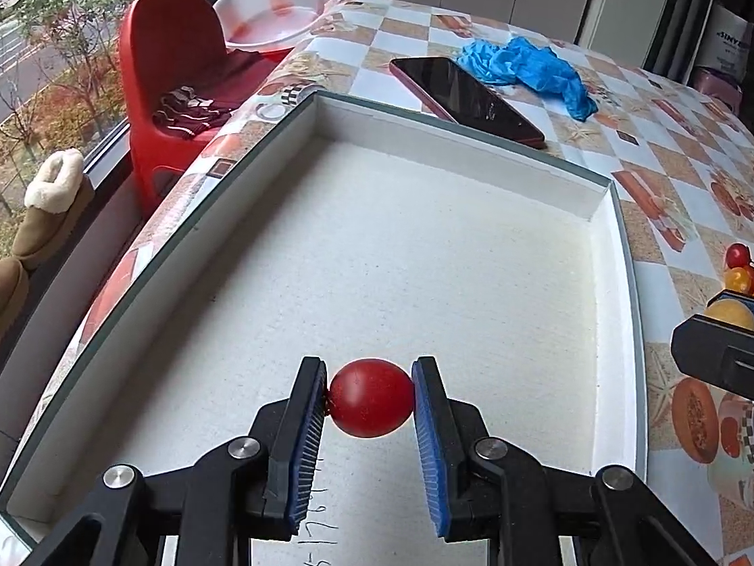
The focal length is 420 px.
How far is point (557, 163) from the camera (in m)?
0.246
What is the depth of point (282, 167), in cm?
24.6
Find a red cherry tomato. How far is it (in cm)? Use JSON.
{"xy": [370, 396], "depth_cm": 10.6}
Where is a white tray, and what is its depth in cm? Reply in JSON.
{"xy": [370, 228], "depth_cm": 22.9}
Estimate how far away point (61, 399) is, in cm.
11.3
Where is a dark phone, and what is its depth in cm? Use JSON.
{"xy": [453, 94], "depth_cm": 34.4}
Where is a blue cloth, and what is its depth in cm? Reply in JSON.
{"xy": [513, 63], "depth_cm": 39.6}
